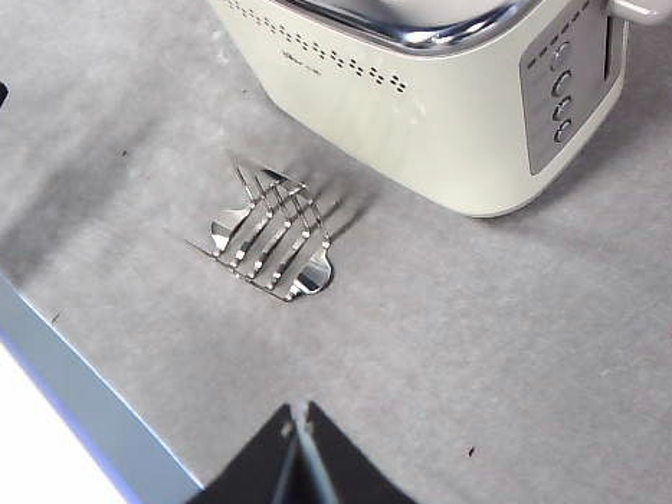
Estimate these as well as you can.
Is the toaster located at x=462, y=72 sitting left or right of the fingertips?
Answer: right
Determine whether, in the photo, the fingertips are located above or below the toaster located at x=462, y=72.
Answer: below
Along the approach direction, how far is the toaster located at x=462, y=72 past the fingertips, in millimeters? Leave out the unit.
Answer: 201
